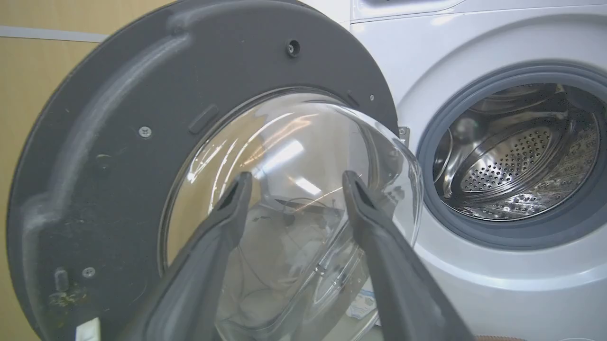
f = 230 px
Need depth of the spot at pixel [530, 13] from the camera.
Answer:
0.306 metres.
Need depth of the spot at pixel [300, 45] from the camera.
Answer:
0.217 metres.
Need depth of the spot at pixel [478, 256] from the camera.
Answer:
0.456 metres.
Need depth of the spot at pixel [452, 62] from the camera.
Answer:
0.373 metres.
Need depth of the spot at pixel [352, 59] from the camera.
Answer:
0.268 metres.
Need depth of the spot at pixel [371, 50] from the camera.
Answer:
0.402 metres.
